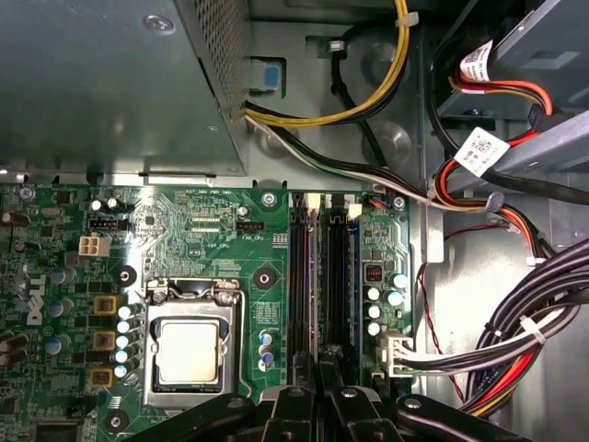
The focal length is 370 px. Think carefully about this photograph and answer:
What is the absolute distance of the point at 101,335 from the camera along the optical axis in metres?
0.18

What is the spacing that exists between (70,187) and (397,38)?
21.3 centimetres

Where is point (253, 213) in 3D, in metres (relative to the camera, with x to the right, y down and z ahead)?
(-0.022, -0.007, 0.202)

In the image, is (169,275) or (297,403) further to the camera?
(169,275)

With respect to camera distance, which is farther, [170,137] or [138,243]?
[138,243]

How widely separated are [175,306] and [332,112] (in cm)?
14.3

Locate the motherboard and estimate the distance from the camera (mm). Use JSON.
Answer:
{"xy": [185, 231], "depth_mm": 200}

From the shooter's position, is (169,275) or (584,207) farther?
(169,275)

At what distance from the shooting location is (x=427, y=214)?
21.0 cm

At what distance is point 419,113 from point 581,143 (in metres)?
0.12

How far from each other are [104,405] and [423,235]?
19.7 centimetres

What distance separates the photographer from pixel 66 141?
6.11 inches

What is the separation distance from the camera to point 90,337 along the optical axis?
0.628 ft

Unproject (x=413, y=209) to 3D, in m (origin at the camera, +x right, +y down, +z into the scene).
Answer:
(0.070, -0.010, 0.211)

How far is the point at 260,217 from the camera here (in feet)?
0.66

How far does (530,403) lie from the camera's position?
21.5cm

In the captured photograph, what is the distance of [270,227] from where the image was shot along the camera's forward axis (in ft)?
0.66

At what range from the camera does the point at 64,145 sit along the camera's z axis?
6.34 inches
